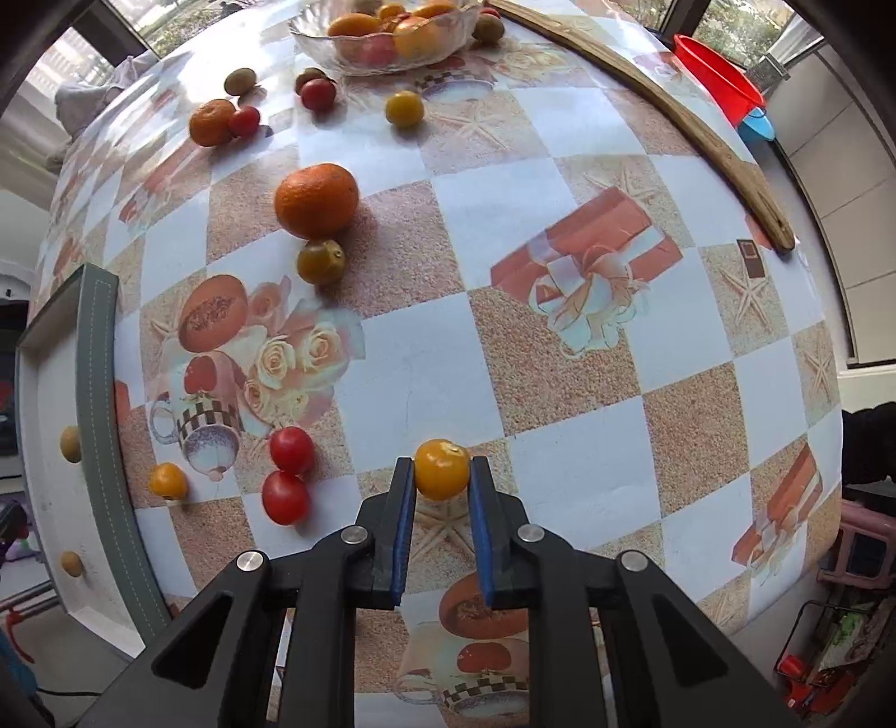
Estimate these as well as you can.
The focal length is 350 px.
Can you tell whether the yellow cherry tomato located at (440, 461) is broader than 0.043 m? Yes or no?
No.
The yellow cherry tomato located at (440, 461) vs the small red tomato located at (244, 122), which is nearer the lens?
The yellow cherry tomato.
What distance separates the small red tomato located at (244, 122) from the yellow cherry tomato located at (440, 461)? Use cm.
23.1 cm.
